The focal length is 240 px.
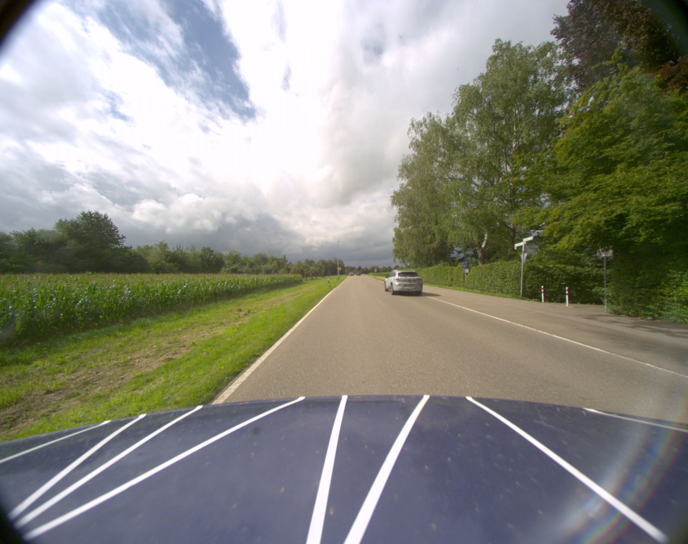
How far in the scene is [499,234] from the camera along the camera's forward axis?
20.0 m

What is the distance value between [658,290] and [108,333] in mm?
17921

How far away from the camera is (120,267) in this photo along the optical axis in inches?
1902

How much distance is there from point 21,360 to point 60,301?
8.03ft

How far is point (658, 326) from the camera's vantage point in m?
7.76

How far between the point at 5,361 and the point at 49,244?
2201 inches

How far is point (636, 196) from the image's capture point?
706 centimetres

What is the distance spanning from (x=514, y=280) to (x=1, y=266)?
63.1 m

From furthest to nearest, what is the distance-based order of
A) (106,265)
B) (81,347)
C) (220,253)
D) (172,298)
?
(220,253), (106,265), (172,298), (81,347)

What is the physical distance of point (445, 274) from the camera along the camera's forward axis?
2707 centimetres

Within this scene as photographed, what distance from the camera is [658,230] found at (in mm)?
6929

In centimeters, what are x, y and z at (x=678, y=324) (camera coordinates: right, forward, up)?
(1019, 738, -153)

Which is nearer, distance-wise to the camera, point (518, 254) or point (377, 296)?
point (377, 296)

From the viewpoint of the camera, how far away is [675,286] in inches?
298

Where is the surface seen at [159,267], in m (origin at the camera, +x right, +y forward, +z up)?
(-43.16, 56.02, 1.67)

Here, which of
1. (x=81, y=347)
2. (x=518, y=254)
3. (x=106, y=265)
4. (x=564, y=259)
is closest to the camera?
(x=81, y=347)

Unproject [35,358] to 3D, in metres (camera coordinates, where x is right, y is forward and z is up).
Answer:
(-7.37, 5.74, -2.00)

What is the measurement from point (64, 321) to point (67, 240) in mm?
53472

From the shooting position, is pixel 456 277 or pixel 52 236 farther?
pixel 52 236

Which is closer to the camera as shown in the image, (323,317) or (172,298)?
(323,317)

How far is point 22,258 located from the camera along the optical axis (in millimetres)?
37872

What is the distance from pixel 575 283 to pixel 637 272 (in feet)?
24.1

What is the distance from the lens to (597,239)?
8.93 metres
